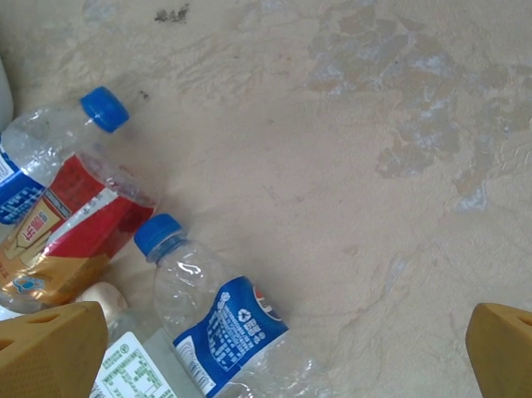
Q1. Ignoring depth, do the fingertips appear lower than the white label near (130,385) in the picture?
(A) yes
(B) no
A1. (B) no

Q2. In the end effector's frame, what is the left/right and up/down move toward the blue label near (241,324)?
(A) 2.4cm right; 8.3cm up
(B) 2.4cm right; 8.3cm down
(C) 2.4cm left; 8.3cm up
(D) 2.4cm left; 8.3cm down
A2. (D) 2.4cm left; 8.3cm down

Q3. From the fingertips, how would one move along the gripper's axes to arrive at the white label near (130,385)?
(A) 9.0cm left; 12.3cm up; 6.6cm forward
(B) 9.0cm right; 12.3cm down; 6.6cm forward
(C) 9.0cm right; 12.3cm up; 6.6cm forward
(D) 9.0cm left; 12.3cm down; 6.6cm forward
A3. (D) 9.0cm left; 12.3cm down; 6.6cm forward

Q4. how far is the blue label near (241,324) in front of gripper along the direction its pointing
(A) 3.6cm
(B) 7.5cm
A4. (B) 7.5cm

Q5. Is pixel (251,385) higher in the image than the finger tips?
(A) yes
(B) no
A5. (B) no

